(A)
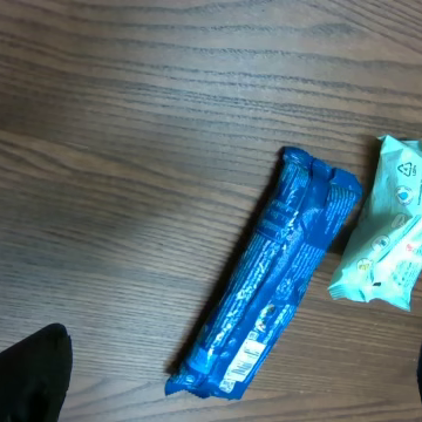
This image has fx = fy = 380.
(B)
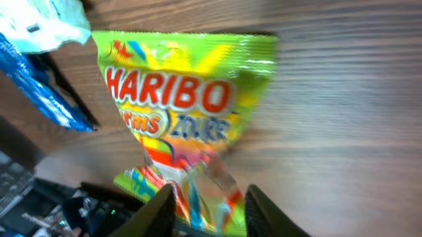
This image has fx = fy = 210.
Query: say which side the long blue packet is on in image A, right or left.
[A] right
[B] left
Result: A
